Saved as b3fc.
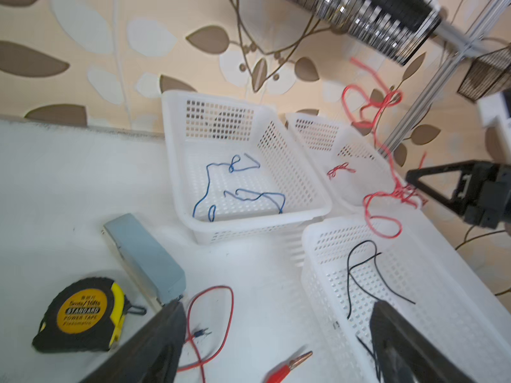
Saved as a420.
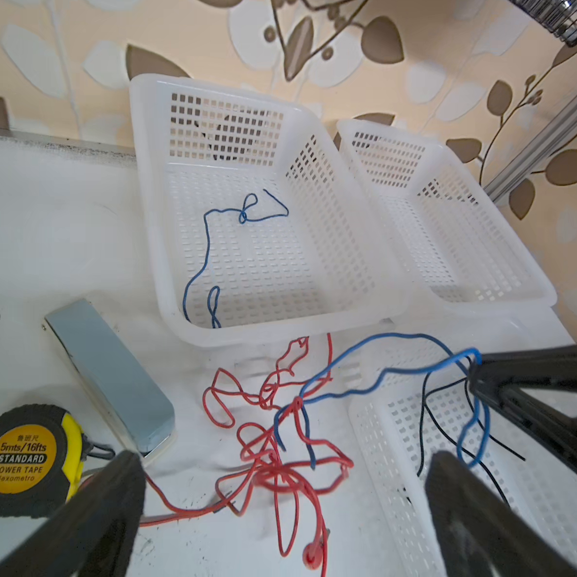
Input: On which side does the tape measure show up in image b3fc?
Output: Left.
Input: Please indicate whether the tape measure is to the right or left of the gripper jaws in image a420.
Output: Left.
